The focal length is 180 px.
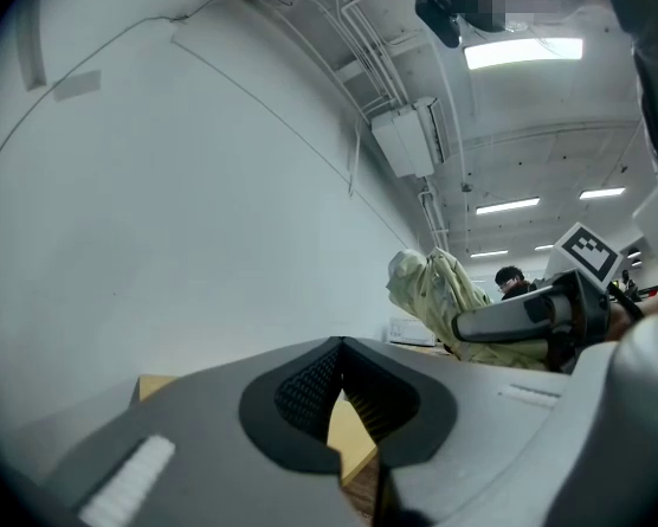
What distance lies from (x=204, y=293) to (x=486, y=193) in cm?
471.2

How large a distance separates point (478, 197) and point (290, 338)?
14.694ft

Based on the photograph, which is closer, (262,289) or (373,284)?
(262,289)

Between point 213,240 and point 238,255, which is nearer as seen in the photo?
point 213,240

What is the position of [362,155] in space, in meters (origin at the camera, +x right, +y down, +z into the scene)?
(0.374, -1.215, 1.781)

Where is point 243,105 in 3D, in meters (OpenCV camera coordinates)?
(-0.465, -0.813, 0.687)

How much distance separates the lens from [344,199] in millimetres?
1373

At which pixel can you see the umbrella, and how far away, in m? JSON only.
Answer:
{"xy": [440, 302], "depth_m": 0.150}

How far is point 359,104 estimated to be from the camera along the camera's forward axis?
148.8 centimetres

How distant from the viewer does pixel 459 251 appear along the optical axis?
522.5 centimetres

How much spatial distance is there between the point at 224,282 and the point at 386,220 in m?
1.904

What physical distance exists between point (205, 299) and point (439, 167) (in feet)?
11.915

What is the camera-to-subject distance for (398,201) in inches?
105.06

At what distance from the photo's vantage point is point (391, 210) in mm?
2272

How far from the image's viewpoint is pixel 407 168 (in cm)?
193.8

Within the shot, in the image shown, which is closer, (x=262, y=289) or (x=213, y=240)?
(x=213, y=240)

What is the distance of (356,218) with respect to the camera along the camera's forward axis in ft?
4.922

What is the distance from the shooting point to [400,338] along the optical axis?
5.104 ft
